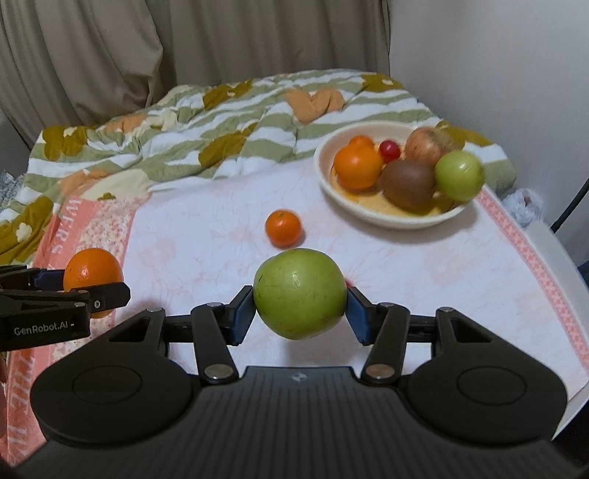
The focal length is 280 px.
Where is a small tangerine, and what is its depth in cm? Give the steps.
Position in the image: (283, 228)
Edge pixels: (266, 234), (302, 223)
Span in pixels = √((302 - 266)² + (234 - 223)²) = 38 px
Physical span ≈ 3.7 cm
Distance from the camera = focal length × physical span / span in pixels = 280 × 3.7 / 38 = 27.3 cm
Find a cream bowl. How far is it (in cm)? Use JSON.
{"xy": [368, 214], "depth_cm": 25.6}
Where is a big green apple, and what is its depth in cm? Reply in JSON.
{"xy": [300, 293], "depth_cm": 11.6}
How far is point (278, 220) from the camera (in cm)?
26.9
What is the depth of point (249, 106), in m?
0.932
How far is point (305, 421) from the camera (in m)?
0.042
